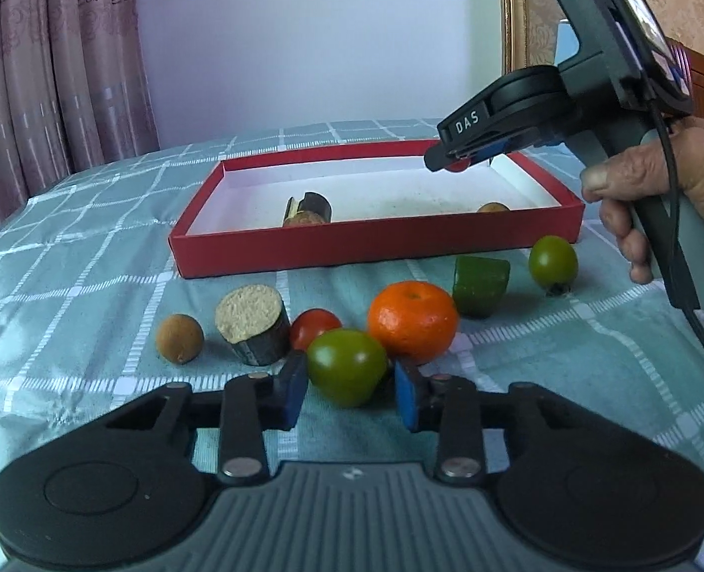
So which is further, the checked cloth at pixel (63, 273) or the green tomato at pixel (346, 366)? Answer: checked cloth
Which of the spot at pixel (271, 19) or the orange at pixel (413, 320) is the shorter distance from the camera? Answer: orange at pixel (413, 320)
Between the spot at pixel (166, 358) and the spot at pixel (105, 62), what's closest to the camera? Answer: spot at pixel (166, 358)
the depth at the spot at pixel (282, 336) in metres? Leave out the unit. Answer: 0.177
If I'm looking through this camera, how far away is the spot at pixel (90, 373) in metres? Leave out the unit. Answer: 0.172
